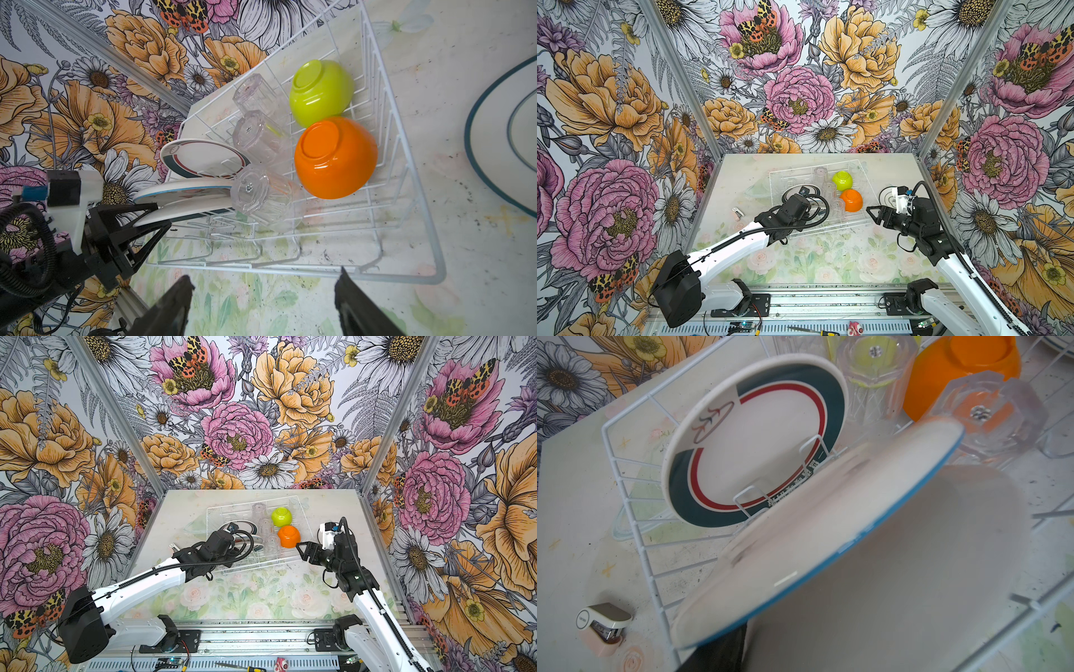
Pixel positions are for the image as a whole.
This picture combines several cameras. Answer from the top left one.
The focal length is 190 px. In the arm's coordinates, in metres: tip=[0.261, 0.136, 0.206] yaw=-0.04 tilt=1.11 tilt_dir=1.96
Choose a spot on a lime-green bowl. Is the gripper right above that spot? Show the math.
Lime-green bowl: pixel (319, 93)
Where the gripper would land: (363, 283)
Offset right in the picture ≈ 0.011 m, ignoring height (the point only appears left of the landing spot because of the viewpoint)
Offset up in the picture ≈ 0.241 m
Picture right, in the arm's axes = (cos(yaw), sin(yaw)) = (cos(-0.04), sin(-0.04)) = (0.999, -0.040)
Picture up, in the arm's axes = (-sin(yaw), cos(yaw)) = (0.040, 0.999)
Move = offset right × picture right + offset up × picture up = 0.011 × (0.999, -0.040) + 0.241 × (0.040, 0.999) = (0.021, 0.240) m
Goal = tip + move = (0.261, 0.136) + (0.021, 0.240) = (0.282, 0.376) m
Length of the move = √(0.021² + 0.240²) = 0.241 m
Lined up (within 0.02 m)? 0.241 ≥ 0.02, so no
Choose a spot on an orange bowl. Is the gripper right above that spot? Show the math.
Orange bowl: pixel (334, 157)
Where the gripper would land: (363, 283)
Offset right in the picture ≈ 0.014 m, ignoring height (the point only appears left of the landing spot because of the viewpoint)
Offset up in the picture ≈ 0.129 m
Picture right, in the arm's axes = (cos(yaw), sin(yaw)) = (cos(-0.04), sin(-0.04)) = (0.999, -0.040)
Picture up, in the arm's axes = (-sin(yaw), cos(yaw)) = (0.040, 0.999)
Move = offset right × picture right + offset up × picture up = 0.014 × (0.999, -0.040) + 0.129 × (0.040, 0.999) = (0.019, 0.128) m
Goal = tip + move = (0.261, 0.136) + (0.019, 0.128) = (0.280, 0.264) m
Length of the move = √(0.019² + 0.128²) = 0.129 m
Lined up (within 0.02 m)? 0.129 ≥ 0.02, so no
